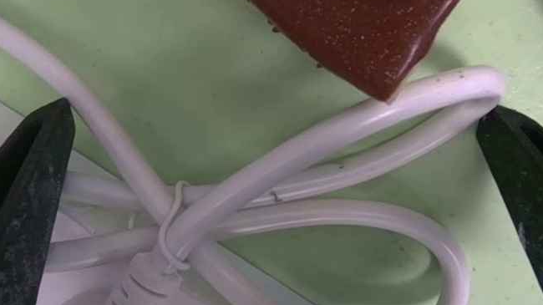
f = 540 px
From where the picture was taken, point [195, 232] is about 0.105 m away.
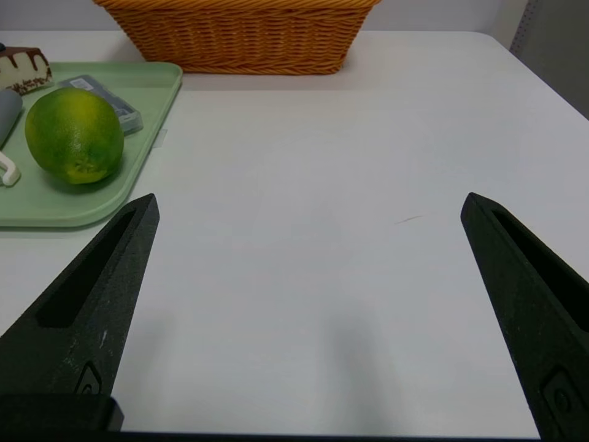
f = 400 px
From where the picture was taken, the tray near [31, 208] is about 0.272 m away.
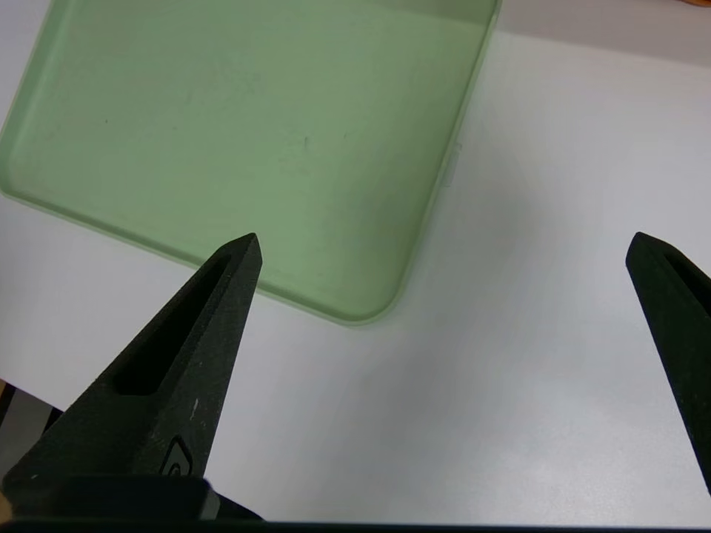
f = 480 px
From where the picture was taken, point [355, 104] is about 0.349 m away.
